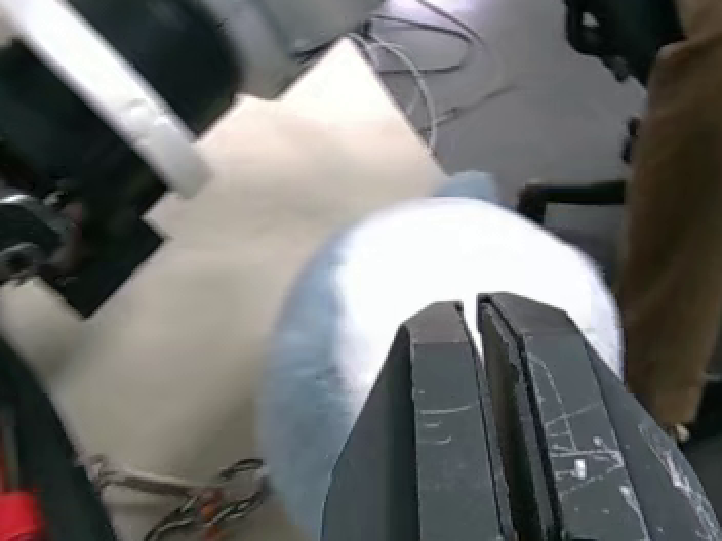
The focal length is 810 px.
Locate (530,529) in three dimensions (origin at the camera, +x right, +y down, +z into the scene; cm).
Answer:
(1.3, 2.1, 6.5)

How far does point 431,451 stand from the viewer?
0.223 feet

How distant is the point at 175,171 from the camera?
0.170 meters

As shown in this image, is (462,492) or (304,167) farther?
(304,167)

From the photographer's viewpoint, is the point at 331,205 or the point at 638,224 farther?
the point at 638,224

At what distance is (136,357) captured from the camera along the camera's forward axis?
23.7 centimetres

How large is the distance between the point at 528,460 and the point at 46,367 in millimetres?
193

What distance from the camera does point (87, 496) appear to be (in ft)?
0.605

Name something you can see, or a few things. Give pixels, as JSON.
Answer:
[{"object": "small zipper chain", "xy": [197, 515]}]

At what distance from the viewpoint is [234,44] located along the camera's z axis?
0.583 ft

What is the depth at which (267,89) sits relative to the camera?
0.194m

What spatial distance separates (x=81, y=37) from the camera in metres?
0.155

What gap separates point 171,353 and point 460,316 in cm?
16.6

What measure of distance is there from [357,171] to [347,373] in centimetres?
18.4

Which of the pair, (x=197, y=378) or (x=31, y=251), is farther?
(x=197, y=378)

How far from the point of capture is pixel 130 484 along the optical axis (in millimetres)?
199

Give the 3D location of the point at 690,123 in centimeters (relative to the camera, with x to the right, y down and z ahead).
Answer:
(35.1, -15.6, 84.5)
